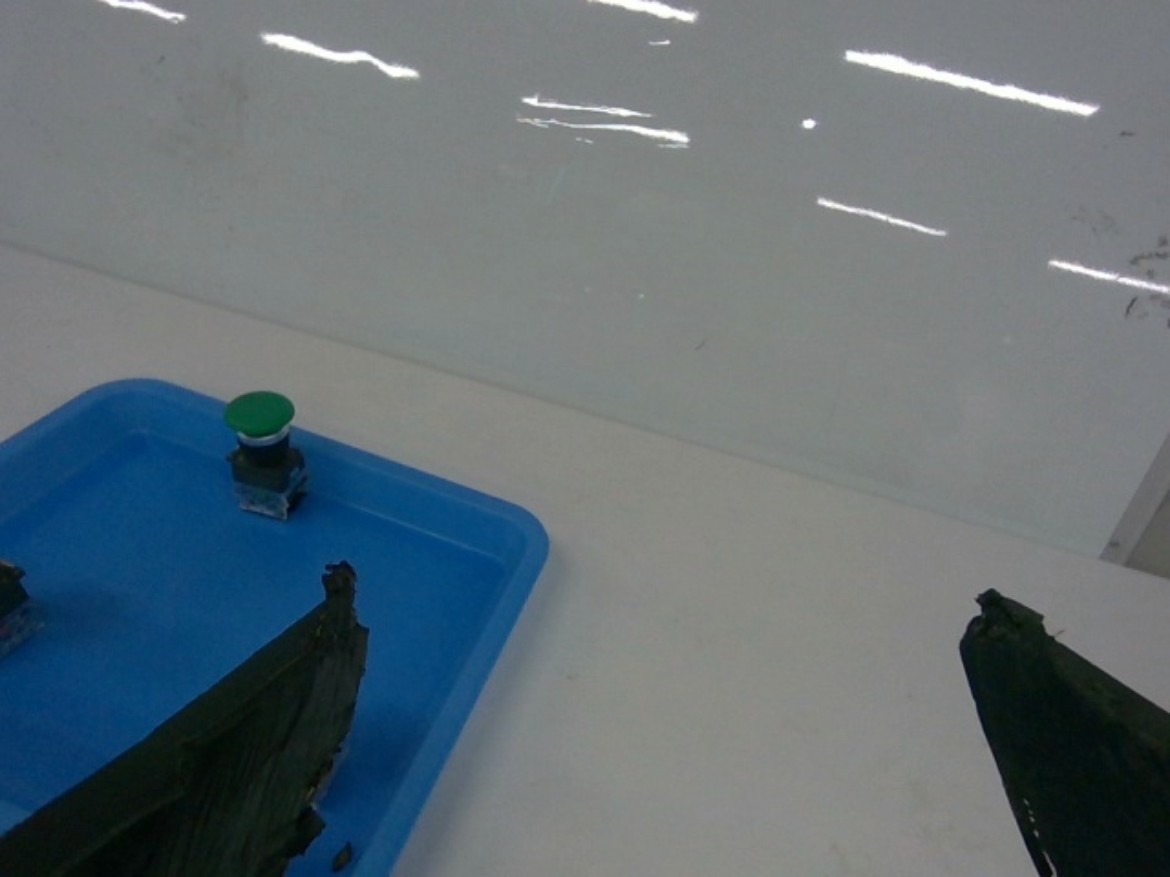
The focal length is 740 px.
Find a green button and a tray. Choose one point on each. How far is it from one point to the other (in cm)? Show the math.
Green button: at (262, 412), depth: about 41.9 cm
Tray: at (159, 583), depth: about 40.9 cm
Offset in the image plane: about 11.1 cm
Depth offset = 41.9 - 40.9 = 1.0 cm
Distance = sqrt(offset in the image plane^2 + depth offset^2) = sqrt(11.1^2 + 1.0^2) = 11.1 cm
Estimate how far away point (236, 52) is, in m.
0.59
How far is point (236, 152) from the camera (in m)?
0.61
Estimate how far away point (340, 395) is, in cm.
57.0
